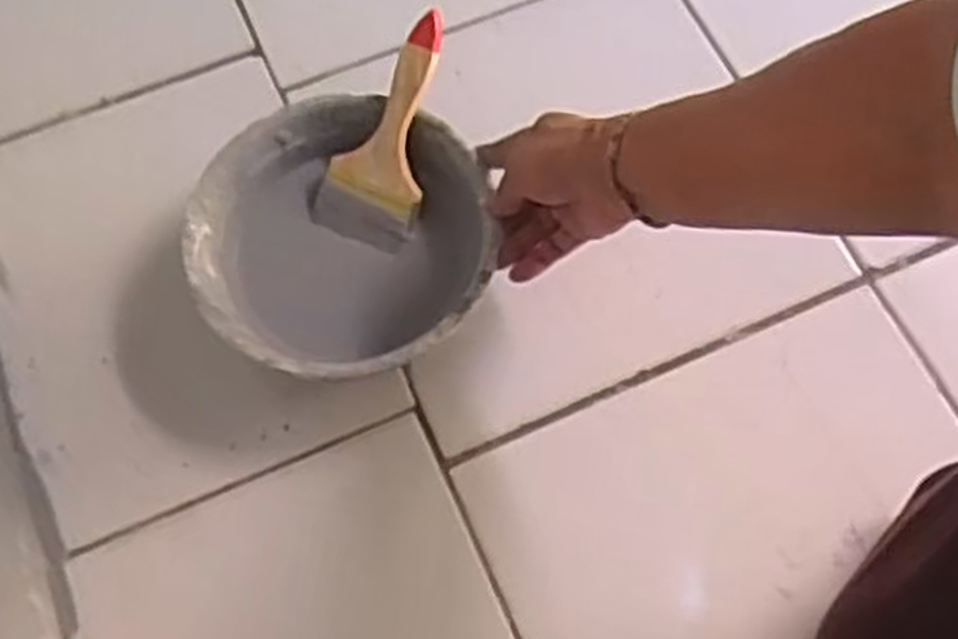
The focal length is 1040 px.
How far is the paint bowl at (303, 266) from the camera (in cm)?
68.7
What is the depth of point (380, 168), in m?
0.696
